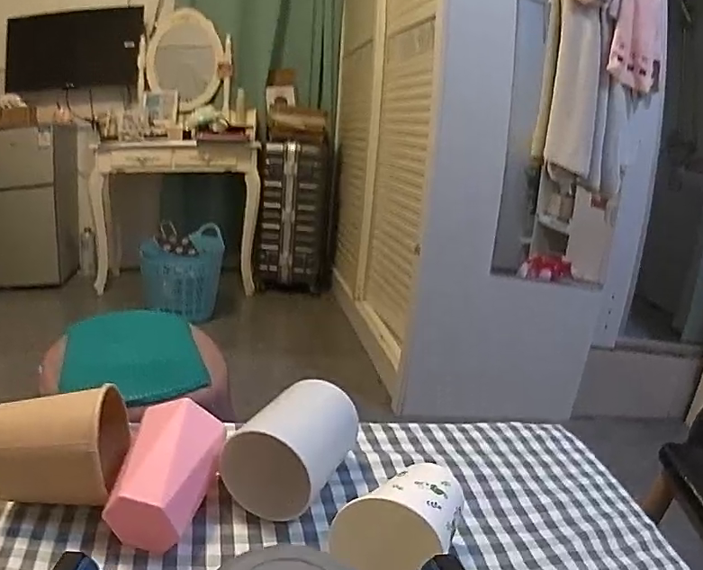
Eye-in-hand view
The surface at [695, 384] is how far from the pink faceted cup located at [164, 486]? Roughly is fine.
Roughly 2.07 m

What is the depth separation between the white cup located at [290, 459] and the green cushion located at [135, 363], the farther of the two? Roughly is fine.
Roughly 0.33 m

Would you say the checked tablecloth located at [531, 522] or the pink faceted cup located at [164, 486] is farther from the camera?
The checked tablecloth

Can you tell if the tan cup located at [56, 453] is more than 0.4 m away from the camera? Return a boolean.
False

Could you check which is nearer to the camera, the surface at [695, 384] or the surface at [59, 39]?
The surface at [695, 384]

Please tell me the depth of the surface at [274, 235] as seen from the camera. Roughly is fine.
Roughly 2.50 m

